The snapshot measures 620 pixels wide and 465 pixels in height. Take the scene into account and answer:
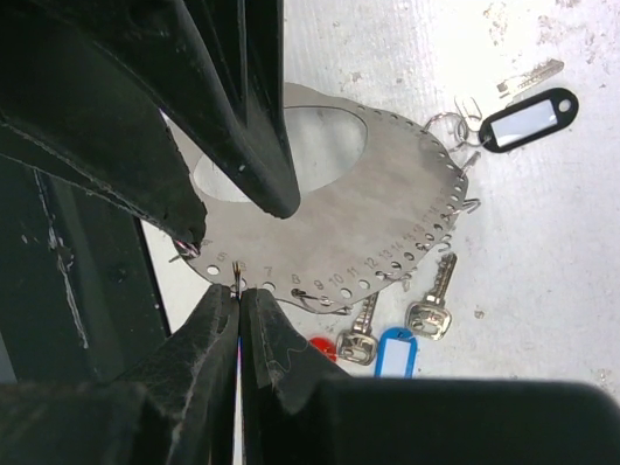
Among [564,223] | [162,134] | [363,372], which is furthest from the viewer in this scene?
[363,372]

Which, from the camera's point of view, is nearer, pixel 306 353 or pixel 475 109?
pixel 306 353

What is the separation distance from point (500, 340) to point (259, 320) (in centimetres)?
23.4

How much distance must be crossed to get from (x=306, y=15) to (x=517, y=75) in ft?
0.379

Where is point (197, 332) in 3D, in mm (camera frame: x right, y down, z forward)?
(-23, 20, 102)

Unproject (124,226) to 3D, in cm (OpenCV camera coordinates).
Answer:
(-12.2, -0.4, 32.2)

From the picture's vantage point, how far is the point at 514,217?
11.46 inches

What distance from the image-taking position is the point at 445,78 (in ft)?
0.919

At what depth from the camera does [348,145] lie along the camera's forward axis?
290mm

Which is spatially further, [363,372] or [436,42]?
[363,372]

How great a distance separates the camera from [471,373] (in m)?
0.313

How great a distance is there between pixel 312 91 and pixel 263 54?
0.501ft

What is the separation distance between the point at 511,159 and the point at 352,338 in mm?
136

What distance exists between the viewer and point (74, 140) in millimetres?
121

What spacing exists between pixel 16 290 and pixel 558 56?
0.367 meters

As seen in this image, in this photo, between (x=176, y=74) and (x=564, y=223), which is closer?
(x=176, y=74)

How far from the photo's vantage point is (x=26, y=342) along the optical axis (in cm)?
35.1

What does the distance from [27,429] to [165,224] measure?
121 millimetres

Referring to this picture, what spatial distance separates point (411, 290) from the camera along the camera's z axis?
0.307 meters

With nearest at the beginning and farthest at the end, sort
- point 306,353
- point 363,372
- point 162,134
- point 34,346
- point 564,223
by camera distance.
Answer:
point 306,353, point 162,134, point 564,223, point 363,372, point 34,346

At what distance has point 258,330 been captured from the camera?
10.5 centimetres

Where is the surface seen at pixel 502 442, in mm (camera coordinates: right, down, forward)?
(12, 13, 33)

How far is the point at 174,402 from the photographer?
0.065 metres
